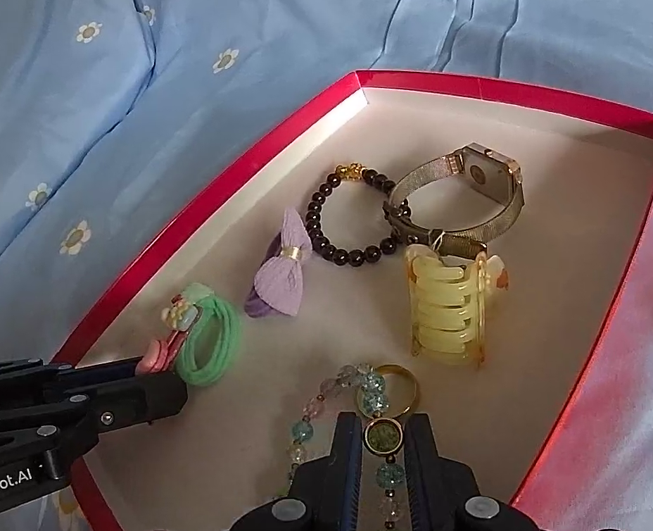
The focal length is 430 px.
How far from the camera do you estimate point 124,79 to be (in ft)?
2.14

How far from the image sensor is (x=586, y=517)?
0.09 metres

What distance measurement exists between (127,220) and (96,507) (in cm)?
28.0

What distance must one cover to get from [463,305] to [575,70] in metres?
0.21

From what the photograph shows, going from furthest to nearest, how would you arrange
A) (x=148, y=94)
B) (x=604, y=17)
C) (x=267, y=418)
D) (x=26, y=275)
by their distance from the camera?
(x=148, y=94)
(x=26, y=275)
(x=604, y=17)
(x=267, y=418)

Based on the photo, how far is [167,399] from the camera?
0.534ft

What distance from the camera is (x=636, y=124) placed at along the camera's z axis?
167 millimetres

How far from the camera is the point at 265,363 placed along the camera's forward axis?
17.5cm

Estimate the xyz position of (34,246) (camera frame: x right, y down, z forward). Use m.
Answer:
(-0.384, -0.035, 0.474)

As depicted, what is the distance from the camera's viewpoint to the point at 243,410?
0.16m

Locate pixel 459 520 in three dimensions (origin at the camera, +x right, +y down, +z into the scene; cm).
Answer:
(2.3, 4.6, 6.5)

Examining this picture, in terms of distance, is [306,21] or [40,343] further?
[306,21]

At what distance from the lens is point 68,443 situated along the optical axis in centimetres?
11.1

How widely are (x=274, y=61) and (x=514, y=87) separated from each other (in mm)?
344

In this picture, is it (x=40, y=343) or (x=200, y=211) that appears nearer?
(x=200, y=211)

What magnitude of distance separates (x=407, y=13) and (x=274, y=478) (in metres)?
0.43

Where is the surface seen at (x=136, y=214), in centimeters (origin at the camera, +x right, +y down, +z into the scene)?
(-17.0, -4.9, 36.1)

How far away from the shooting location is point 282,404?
6.26 inches

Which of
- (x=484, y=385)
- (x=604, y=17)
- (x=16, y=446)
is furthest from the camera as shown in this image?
(x=604, y=17)

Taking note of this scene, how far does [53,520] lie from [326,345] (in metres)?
0.18

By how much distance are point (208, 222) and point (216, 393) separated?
0.348 feet

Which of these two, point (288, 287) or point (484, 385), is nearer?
point (484, 385)

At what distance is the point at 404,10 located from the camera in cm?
39.1
